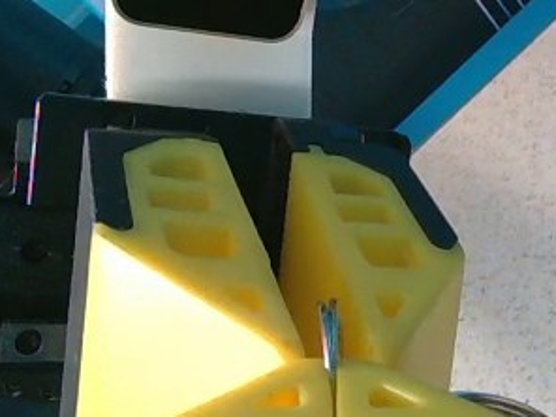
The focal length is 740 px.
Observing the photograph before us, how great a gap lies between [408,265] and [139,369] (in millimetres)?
46

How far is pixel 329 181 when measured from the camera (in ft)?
0.462

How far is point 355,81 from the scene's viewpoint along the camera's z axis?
759 millimetres

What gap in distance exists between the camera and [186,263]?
0.351ft

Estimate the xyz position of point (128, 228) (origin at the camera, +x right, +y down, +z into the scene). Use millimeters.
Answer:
(-22, 3, 112)

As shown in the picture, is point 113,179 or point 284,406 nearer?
point 284,406

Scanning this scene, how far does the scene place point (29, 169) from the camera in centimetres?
16.5

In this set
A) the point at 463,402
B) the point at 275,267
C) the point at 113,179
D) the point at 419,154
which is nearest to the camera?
the point at 463,402

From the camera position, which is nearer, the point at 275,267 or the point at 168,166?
the point at 168,166

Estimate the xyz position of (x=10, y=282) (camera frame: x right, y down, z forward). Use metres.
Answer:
(-0.057, 0.016, 0.165)

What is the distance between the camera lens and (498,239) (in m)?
0.549

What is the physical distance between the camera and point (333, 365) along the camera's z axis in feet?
0.291

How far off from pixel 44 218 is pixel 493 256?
43.5 cm

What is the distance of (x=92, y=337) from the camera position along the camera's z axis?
11.0cm

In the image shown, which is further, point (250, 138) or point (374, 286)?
point (250, 138)

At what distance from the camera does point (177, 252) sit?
0.357 feet

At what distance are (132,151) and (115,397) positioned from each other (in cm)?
4.5

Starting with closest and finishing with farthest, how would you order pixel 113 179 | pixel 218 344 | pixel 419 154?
pixel 218 344 < pixel 113 179 < pixel 419 154

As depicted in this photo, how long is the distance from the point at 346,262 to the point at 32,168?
0.248 ft

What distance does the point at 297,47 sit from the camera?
170 mm

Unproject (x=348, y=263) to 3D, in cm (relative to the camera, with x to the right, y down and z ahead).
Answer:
(1.1, 0.8, 11.6)

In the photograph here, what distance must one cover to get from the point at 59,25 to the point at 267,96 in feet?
0.333

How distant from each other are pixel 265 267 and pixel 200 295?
1.3 centimetres
